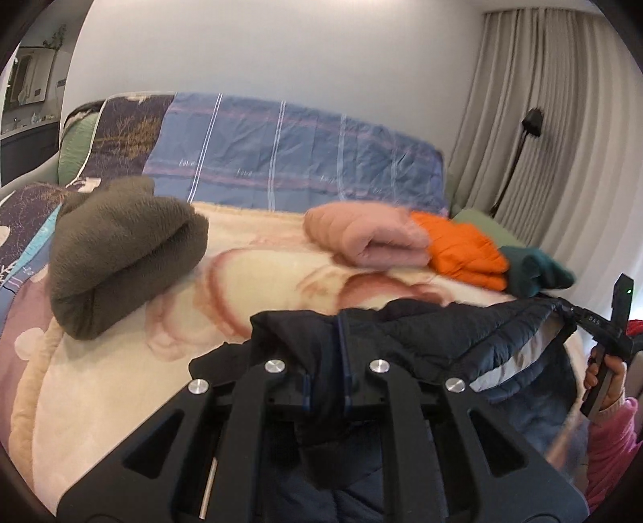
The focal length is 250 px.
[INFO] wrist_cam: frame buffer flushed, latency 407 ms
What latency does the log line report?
407 ms
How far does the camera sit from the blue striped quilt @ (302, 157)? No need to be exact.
1054 millimeters
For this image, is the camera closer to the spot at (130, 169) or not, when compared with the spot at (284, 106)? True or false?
True
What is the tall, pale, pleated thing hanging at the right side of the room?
It is a curtain.
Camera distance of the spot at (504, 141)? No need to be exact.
1123 millimeters
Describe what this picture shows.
A black gripper is over a sofa-like seat covered with blankets, where folded soft items and a dark puffer garment lie, while a hand on the right holds a black device.
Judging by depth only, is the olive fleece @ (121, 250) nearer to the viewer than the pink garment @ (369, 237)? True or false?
True
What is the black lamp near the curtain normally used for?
It is used to light up the room.
